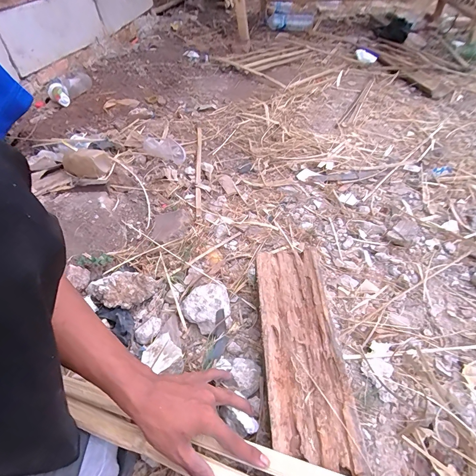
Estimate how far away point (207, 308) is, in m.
0.487
